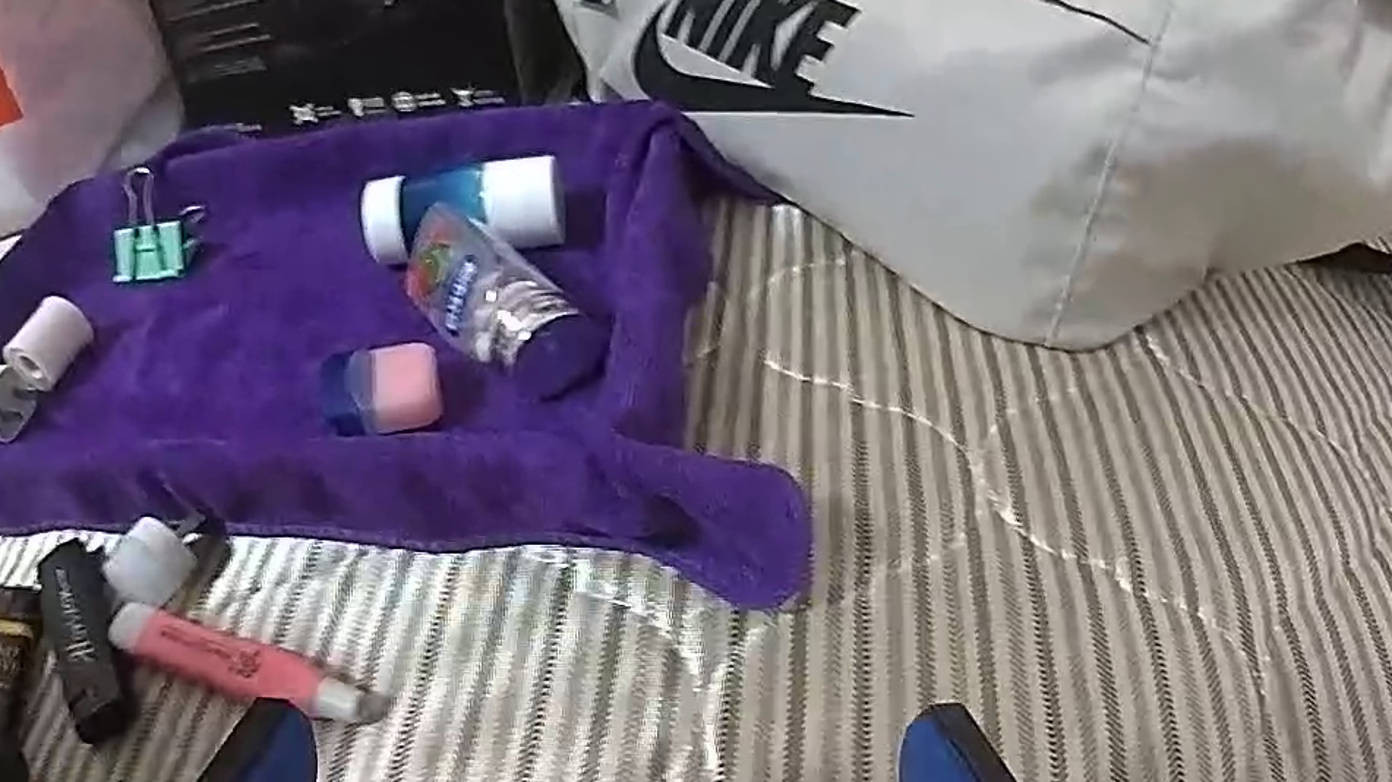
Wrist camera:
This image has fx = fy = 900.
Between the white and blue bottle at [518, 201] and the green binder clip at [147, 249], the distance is 19.1 centimetres.
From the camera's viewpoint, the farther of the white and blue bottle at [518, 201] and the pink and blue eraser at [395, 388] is the white and blue bottle.
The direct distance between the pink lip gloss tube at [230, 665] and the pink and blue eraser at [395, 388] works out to 9.9 centimetres.
